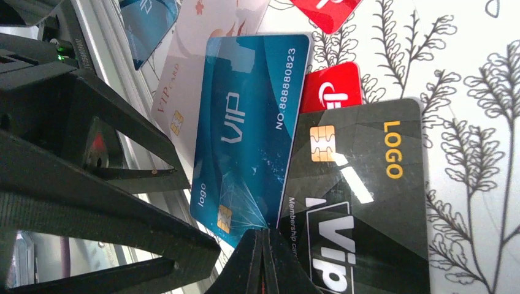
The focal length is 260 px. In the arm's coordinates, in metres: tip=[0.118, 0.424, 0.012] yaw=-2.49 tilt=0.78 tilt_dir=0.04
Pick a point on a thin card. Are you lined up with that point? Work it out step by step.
Thin card: at (333, 84)
Where the gripper would land if it went straight down: (272, 240)
Offset right in the picture ≈ 0.025 m
Offset up in the picture ≈ 0.054 m
Picture right, in the arm's axes = (cos(yaw), sin(yaw)) = (cos(-2.49), sin(-2.49)) = (-0.795, -0.606)
Picture up, in the arm's axes = (-sin(yaw), cos(yaw)) = (0.606, -0.795)
Move = offset right × picture right + offset up × picture up = 0.025 × (-0.795, -0.606) + 0.054 × (0.606, -0.795) = (0.013, -0.058) m
Target = tip + move = (0.118, 0.424) + (0.013, -0.058) = (0.131, 0.366) m
Distance to move = √(0.013² + (-0.058)²) = 0.059 m
Lined up (within 0.02 m)? 0.059 ≥ 0.02, so no
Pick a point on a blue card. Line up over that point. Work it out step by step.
Blue card: at (255, 64)
Where the gripper would land if it went straight down: (272, 240)
Offset right in the picture ≈ -0.006 m
Offset up in the picture ≈ 0.065 m
Picture right, in the arm's axes = (cos(yaw), sin(yaw)) = (cos(-2.49), sin(-2.49)) = (-0.795, -0.606)
Picture up, in the arm's axes = (-sin(yaw), cos(yaw)) = (0.606, -0.795)
Move = offset right × picture right + offset up × picture up = -0.006 × (-0.795, -0.606) + 0.065 × (0.606, -0.795) = (0.044, -0.048) m
Target = tip + move = (0.118, 0.424) + (0.044, -0.048) = (0.162, 0.376) m
Distance to move = √(0.044² + (-0.048)²) = 0.065 m
Lined up before moving (within 0.02 m)? 0.065 ≥ 0.02, so no
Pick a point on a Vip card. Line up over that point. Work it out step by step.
Vip card: at (352, 222)
Where the gripper would land if it went straight down: (272, 240)
Offset right in the picture ≈ 0.030 m
Offset up in the picture ≈ 0.012 m
Picture right, in the arm's axes = (cos(yaw), sin(yaw)) = (cos(-2.49), sin(-2.49)) = (-0.795, -0.606)
Picture up, in the arm's axes = (-sin(yaw), cos(yaw)) = (0.606, -0.795)
Move = offset right × picture right + offset up × picture up = 0.030 × (-0.795, -0.606) + 0.012 × (0.606, -0.795) = (-0.017, -0.028) m
Target = tip + move = (0.118, 0.424) + (-0.017, -0.028) = (0.101, 0.396) m
Distance to move = √((-0.017)² + (-0.028)²) = 0.033 m
Lined up before moving (within 0.02 m)? 0.033 ≥ 0.02, so no
